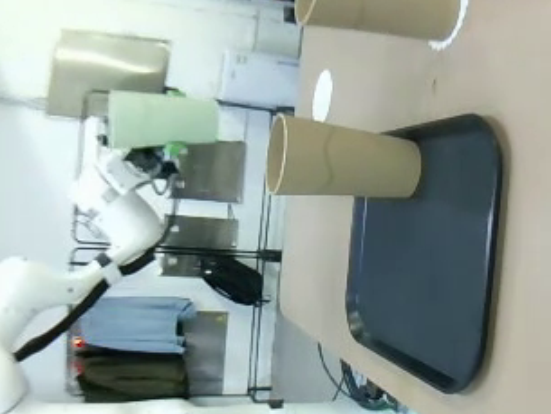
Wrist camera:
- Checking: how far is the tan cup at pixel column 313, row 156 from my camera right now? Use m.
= 0.648
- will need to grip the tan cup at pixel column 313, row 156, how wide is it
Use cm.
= 6.8
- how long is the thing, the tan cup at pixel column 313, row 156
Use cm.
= 16.7
